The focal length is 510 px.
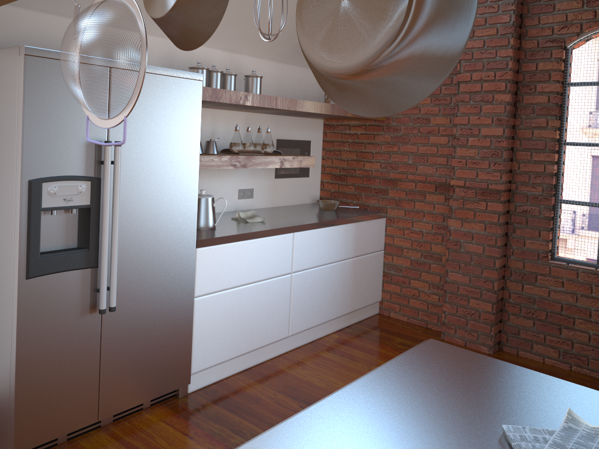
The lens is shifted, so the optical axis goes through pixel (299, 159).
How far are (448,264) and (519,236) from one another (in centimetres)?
53

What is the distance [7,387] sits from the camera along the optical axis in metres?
2.18

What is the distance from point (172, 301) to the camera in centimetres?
271

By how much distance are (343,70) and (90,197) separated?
2.00 meters

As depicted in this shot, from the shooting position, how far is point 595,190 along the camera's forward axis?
6.35m

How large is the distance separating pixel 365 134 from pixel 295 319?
174 centimetres

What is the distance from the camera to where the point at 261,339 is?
325 centimetres

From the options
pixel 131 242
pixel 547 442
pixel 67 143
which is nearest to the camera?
pixel 547 442

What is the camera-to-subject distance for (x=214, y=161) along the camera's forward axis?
9.66 ft

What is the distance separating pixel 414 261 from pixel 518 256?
2.71 feet

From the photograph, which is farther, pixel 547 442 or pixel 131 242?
pixel 131 242

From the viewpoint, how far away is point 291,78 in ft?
14.4

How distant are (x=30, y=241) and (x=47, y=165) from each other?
32 centimetres

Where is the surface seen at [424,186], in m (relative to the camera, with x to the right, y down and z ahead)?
(1.00, 0.21, 4.09)

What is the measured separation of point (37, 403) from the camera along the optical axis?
220 cm

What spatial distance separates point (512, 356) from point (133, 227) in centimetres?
274

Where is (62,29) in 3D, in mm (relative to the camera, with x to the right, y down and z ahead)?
(-1333, -734, 2900)

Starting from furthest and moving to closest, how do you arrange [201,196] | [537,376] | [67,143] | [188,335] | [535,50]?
[535,50], [201,196], [188,335], [67,143], [537,376]

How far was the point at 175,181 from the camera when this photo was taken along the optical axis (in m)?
2.67

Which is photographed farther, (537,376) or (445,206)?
(445,206)

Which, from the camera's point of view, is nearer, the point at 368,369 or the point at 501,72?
the point at 368,369

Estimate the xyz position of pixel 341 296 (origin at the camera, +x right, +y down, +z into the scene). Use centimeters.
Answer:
(32, 104, 389)

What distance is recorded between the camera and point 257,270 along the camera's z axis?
319 cm
